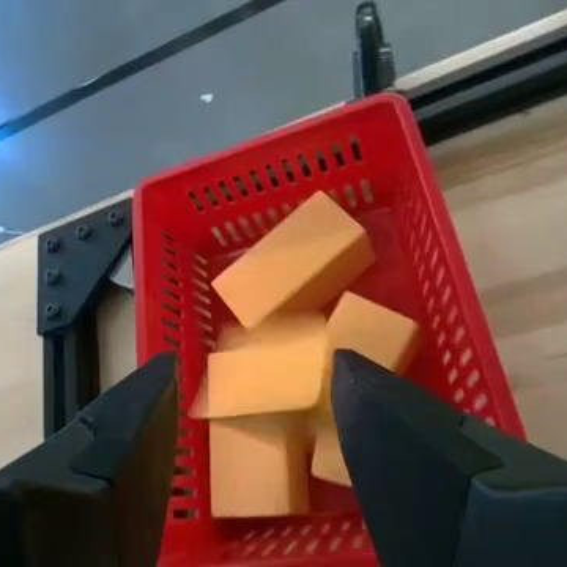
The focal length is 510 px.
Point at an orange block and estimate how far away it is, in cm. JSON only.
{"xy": [300, 266], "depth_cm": 20.2}
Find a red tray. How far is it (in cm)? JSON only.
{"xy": [348, 155], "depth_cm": 19.9}
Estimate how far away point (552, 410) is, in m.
0.177
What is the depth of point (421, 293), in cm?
18.8
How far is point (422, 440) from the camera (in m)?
0.068
